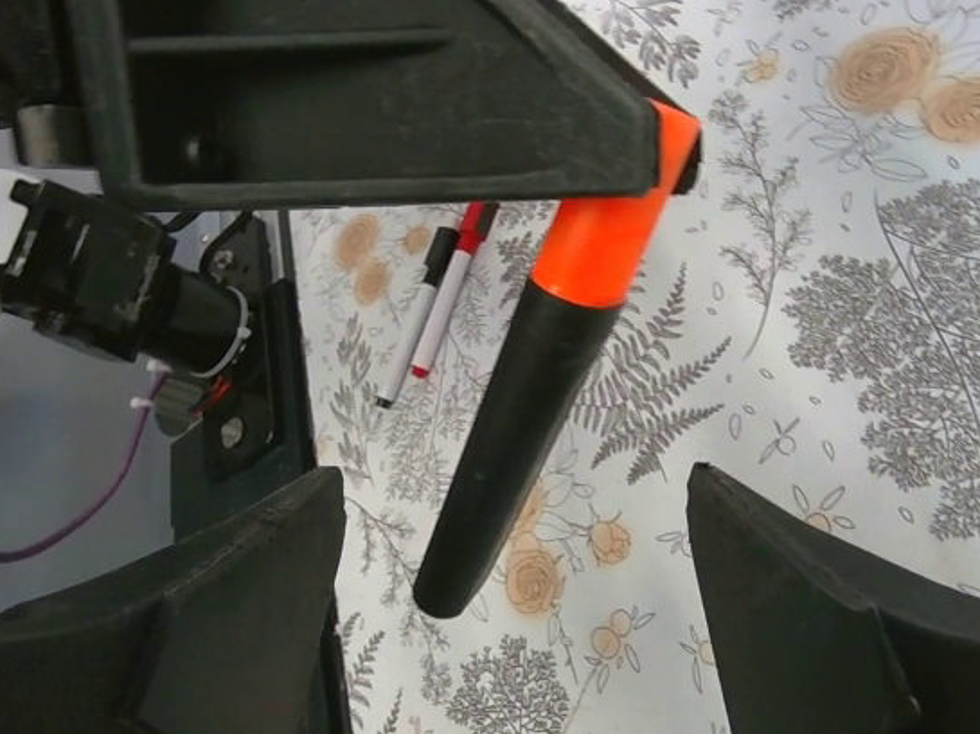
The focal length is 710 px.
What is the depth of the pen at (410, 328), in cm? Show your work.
Physical size ≈ 10.3 cm
Endpoints: (380, 407), (449, 229)
Size in pixels = √((449 - 380)² + (407 - 229)²) = 191 px
Depth = focal length · physical size / size in pixels = 710 · 10.3 / 191 = 38.3 cm
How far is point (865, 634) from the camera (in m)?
0.07
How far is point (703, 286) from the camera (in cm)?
29.8
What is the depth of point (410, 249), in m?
0.41
